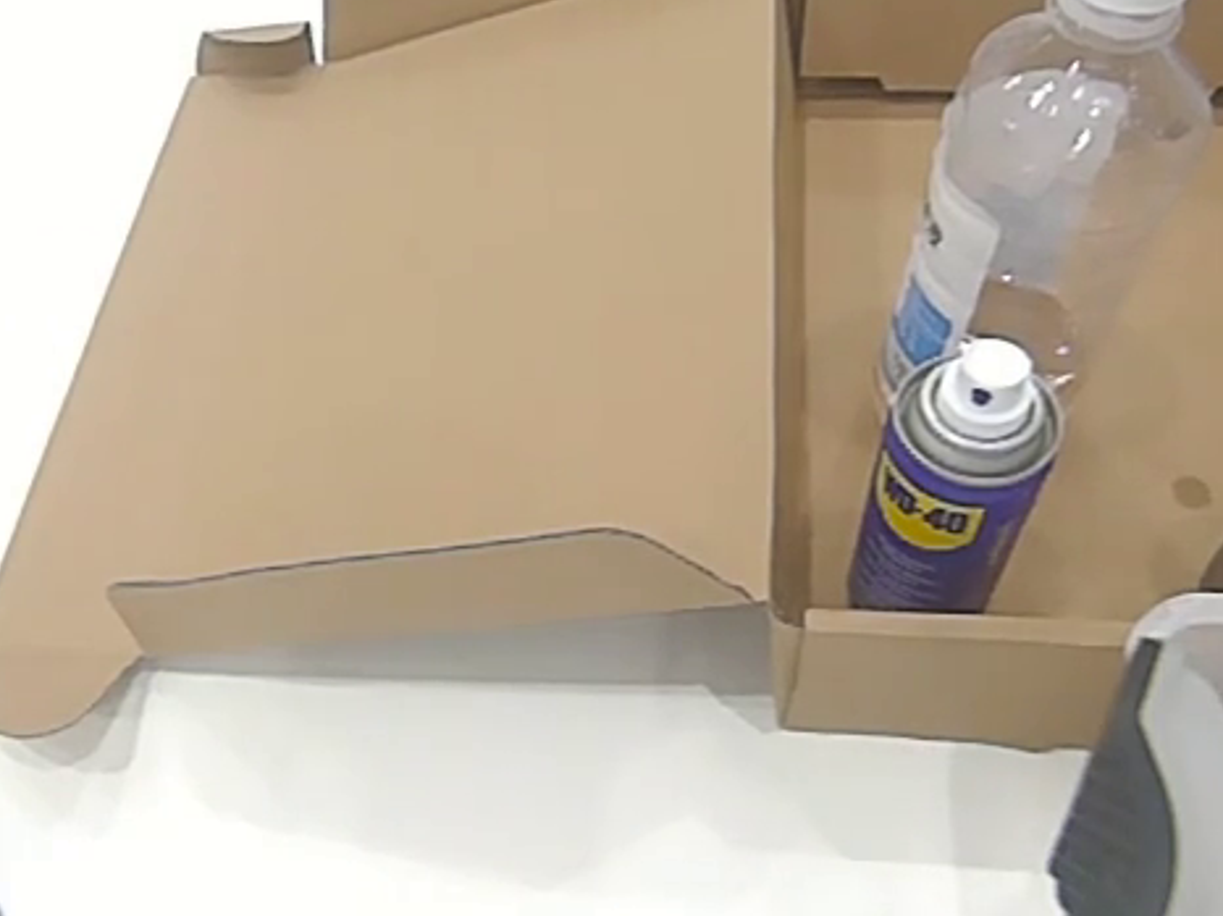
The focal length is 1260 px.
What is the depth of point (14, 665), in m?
0.413
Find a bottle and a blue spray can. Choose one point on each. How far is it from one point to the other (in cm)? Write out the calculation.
Bottle: at (1079, 124), depth: about 31.1 cm
Blue spray can: at (974, 423), depth: about 31.5 cm
Difference across the image: about 7.9 cm
Depth difference = 31.5 - 31.1 = 0.4 cm
Straight-line distance = sqrt(difference across the image^2 + depth difference^2) = sqrt(7.9^2 + 0.4^2) = 7.9 cm
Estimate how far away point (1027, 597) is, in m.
0.401
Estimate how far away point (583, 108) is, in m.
0.478
